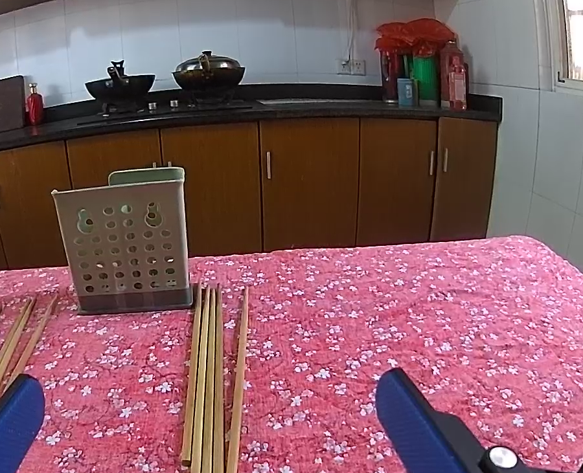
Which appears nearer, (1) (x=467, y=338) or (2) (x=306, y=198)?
(1) (x=467, y=338)

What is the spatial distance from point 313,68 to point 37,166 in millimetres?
1353

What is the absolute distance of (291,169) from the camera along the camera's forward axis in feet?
4.881

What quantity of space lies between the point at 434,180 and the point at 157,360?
1.557 meters

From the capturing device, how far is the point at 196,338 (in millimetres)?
339

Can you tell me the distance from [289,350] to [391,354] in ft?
0.291

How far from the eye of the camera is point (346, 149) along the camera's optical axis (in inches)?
59.32

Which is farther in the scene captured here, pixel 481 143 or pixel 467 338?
pixel 481 143

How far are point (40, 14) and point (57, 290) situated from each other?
6.040 feet

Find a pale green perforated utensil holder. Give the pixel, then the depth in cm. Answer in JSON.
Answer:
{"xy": [126, 252], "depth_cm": 35.5}

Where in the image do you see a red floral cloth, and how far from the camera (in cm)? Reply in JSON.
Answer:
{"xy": [439, 326], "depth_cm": 37.3}

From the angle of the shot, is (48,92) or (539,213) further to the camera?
(48,92)

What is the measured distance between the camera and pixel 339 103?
65.01 inches

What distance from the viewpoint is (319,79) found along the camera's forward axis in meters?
1.901

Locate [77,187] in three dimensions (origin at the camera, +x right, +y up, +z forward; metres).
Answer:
(-0.779, 0.193, 1.317)

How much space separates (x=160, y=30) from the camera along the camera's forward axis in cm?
165.1

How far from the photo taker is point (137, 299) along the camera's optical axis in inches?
14.80

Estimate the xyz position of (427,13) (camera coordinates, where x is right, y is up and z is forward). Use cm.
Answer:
(81.4, 123.3, 190.0)

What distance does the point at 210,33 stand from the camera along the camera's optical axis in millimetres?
1713
